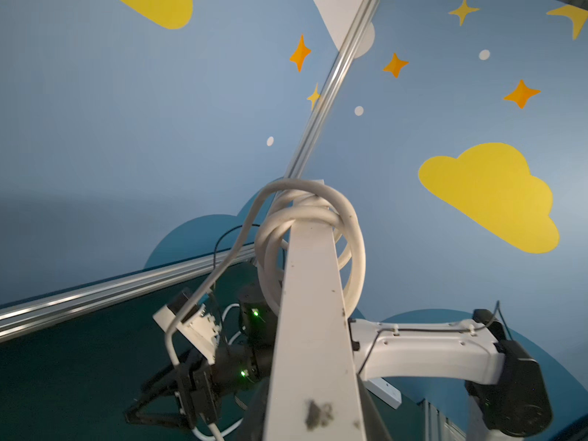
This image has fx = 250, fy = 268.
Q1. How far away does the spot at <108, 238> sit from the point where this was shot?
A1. About 18 inches.

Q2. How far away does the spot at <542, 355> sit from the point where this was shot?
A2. About 22 inches.

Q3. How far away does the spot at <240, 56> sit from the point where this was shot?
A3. About 18 inches.

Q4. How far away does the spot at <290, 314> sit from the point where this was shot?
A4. About 3 inches.

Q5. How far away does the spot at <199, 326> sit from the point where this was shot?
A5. About 12 inches.

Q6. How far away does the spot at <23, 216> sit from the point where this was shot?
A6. About 13 inches.

